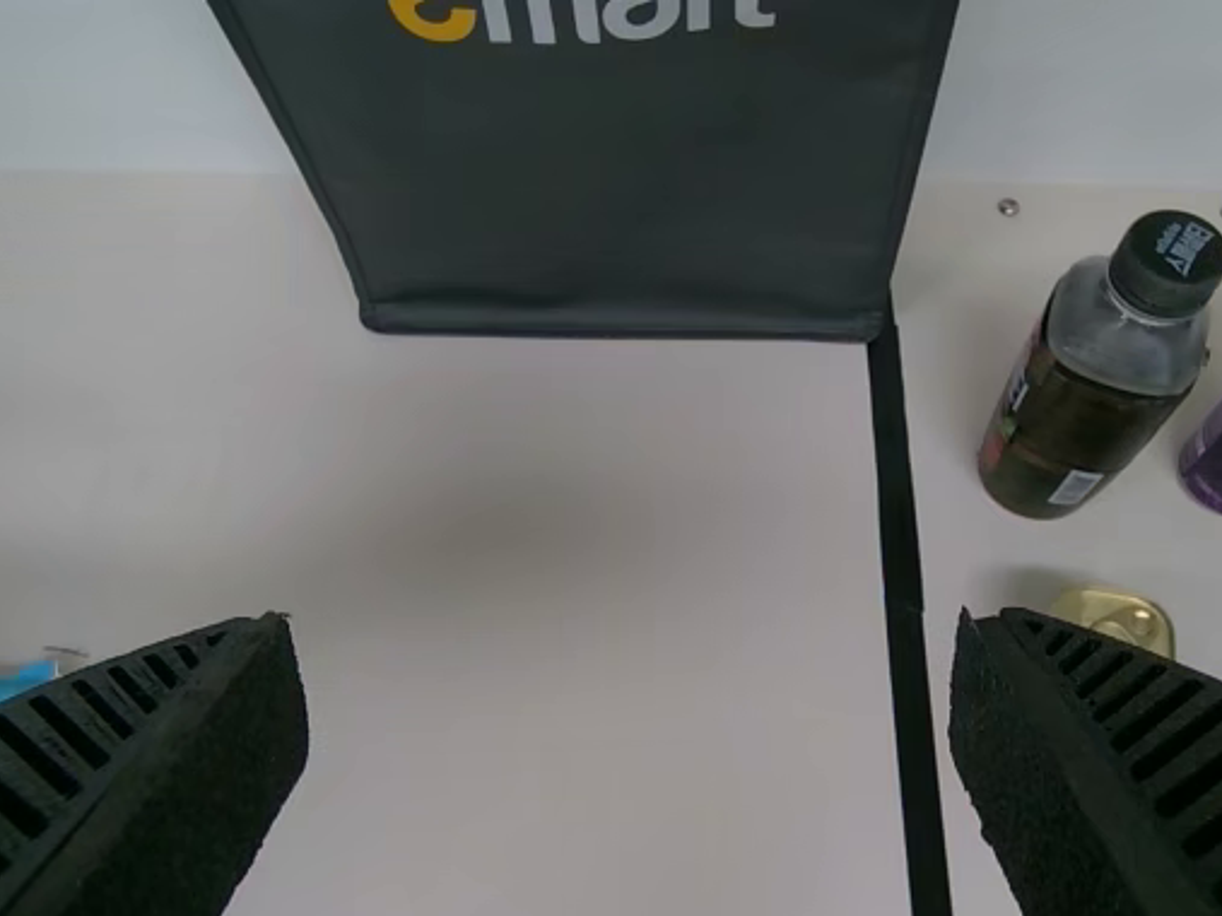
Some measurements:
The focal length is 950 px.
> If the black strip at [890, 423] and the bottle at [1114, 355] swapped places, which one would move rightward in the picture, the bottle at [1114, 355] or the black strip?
The black strip.
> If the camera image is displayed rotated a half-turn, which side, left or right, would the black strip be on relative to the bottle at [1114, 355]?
Right.
